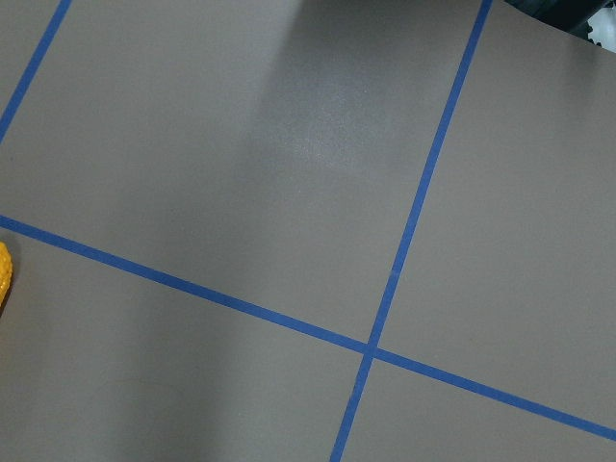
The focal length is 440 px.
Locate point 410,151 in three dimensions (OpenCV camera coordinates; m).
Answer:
(0.106, -0.080, 0.459)

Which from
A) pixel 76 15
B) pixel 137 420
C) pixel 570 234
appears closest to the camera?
pixel 137 420

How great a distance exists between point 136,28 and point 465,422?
506mm

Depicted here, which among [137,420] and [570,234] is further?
[570,234]

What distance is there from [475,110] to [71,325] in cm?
45.3

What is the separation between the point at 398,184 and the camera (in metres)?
0.453

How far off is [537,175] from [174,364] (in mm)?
414

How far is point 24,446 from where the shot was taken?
0.386 meters

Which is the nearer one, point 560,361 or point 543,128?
point 560,361

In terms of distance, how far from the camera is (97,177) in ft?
1.379

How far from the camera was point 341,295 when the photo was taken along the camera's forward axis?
0.432 meters

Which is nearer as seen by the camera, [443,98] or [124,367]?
[124,367]

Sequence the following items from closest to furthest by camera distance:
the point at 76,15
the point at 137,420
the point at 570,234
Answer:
the point at 137,420 → the point at 76,15 → the point at 570,234

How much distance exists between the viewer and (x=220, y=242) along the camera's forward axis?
1.397 ft

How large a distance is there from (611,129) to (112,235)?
0.536 metres

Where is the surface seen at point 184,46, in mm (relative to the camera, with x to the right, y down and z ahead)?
(-124, -184, 445)

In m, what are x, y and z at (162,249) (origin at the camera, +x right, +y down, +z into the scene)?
(-0.138, 0.019, 0.419)

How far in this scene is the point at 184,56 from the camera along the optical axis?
444 mm

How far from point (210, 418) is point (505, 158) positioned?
393 mm

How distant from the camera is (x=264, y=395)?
413mm

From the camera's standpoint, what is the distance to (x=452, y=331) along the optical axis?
1.446 ft

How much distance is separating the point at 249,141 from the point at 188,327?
188 mm

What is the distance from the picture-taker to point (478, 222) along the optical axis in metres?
0.458
